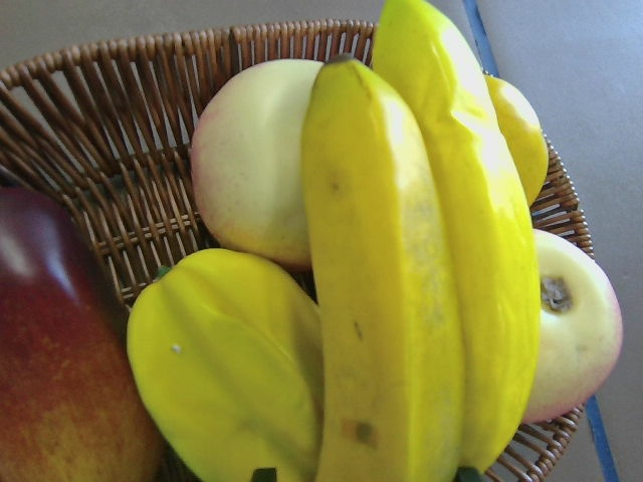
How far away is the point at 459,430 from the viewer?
126mm

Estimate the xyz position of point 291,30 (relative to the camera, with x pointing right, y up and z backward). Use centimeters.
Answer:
(-1.3, 9.0, -20.1)

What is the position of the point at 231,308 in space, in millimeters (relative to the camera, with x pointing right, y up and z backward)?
(-28, -22, -145)

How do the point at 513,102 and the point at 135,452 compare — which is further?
the point at 513,102

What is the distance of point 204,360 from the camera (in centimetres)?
14.4

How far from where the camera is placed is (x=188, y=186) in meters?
0.211

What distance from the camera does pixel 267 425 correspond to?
14.1cm

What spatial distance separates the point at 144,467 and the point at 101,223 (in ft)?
0.329

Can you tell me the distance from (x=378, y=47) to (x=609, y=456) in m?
0.268

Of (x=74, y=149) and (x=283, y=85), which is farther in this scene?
(x=74, y=149)

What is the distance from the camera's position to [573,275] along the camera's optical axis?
0.582ft

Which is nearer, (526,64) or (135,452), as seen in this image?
(135,452)

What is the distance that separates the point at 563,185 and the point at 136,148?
0.207 m

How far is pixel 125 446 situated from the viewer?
145 millimetres

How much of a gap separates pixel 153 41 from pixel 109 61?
1.8cm

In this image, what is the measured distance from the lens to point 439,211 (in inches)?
5.12

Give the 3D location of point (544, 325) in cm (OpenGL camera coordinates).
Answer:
(8.1, -3.2, -17.1)

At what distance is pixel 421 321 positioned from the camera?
11.9 centimetres

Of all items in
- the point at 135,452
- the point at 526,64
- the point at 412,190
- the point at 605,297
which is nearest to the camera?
the point at 412,190

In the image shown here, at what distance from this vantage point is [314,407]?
140mm

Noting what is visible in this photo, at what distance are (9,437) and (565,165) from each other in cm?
31.3

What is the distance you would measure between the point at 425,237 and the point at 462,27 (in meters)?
0.220

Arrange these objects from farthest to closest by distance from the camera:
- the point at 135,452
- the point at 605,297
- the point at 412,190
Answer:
the point at 605,297, the point at 135,452, the point at 412,190
